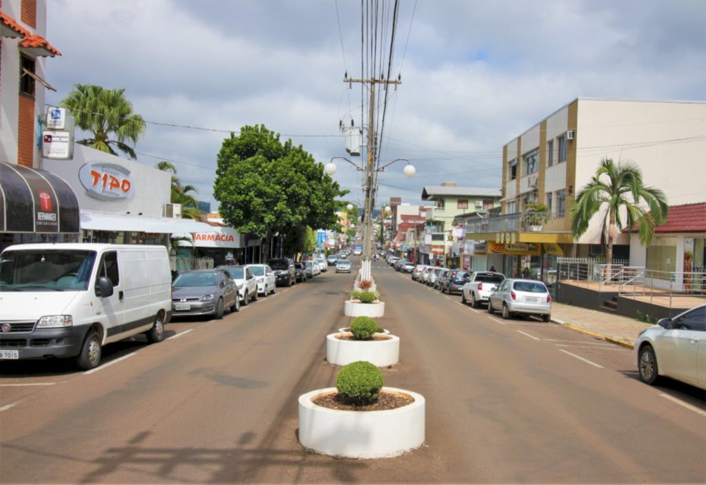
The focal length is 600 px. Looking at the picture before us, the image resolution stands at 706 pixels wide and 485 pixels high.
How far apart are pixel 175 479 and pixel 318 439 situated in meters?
1.37

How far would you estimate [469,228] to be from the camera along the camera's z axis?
161 ft

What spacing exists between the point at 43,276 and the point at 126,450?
529 cm

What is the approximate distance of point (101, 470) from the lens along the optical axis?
5336mm

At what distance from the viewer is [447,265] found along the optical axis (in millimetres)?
73500

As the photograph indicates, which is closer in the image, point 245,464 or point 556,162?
point 245,464

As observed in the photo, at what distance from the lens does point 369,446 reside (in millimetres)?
5648

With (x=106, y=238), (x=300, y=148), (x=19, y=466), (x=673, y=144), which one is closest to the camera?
(x=19, y=466)

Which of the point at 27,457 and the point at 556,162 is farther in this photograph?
the point at 556,162

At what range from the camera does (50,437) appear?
6.31 metres

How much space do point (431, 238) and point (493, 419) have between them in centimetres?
6995

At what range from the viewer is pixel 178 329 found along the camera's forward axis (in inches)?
630

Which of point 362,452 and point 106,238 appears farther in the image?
point 106,238

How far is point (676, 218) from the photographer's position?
25.0m

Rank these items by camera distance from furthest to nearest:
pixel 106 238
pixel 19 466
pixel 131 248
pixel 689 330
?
1. pixel 106 238
2. pixel 131 248
3. pixel 689 330
4. pixel 19 466

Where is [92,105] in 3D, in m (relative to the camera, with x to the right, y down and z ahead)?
(-11.46, -6.06, 26.28)

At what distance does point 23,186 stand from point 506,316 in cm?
1617

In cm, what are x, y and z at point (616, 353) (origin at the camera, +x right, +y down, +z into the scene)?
(630, 264, 1424)

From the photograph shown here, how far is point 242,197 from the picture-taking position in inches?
1494

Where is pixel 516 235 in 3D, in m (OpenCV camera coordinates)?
(9.49, -0.42, 34.59)

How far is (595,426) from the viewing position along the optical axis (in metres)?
7.15

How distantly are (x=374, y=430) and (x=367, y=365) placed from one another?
793 millimetres

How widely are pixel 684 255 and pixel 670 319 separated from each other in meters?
17.8
